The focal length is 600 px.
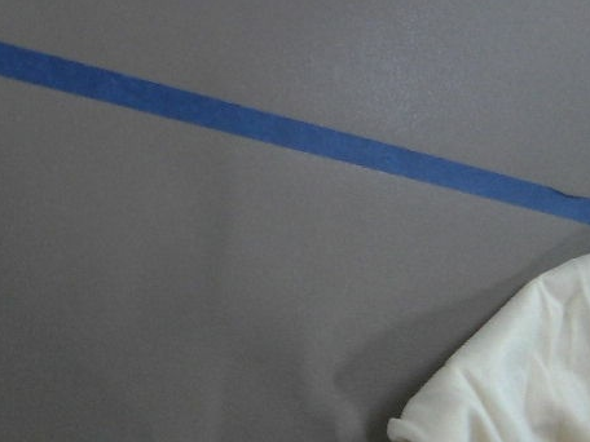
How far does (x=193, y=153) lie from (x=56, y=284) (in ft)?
0.18

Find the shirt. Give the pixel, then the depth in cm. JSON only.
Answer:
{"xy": [547, 396], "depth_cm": 18.8}

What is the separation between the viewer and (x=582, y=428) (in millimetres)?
188

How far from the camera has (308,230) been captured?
0.607 feet

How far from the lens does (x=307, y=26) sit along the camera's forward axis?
198mm

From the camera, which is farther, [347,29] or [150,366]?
[347,29]

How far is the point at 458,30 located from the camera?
8.60 inches

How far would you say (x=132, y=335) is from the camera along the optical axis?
0.16 m

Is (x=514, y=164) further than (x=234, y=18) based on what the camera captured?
Yes

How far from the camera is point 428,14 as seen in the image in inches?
8.48

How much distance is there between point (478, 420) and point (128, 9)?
0.16m

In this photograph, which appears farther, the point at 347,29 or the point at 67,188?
the point at 347,29

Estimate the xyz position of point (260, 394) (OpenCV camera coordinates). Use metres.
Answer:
(-0.010, 0.049, 0.171)

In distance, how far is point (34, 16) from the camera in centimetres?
16.9

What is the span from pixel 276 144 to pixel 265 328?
0.06 meters

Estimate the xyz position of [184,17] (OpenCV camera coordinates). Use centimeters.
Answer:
(-3.4, -6.3, 18.4)

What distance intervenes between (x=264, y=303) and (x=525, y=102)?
12.3 cm

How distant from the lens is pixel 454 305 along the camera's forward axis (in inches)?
7.74
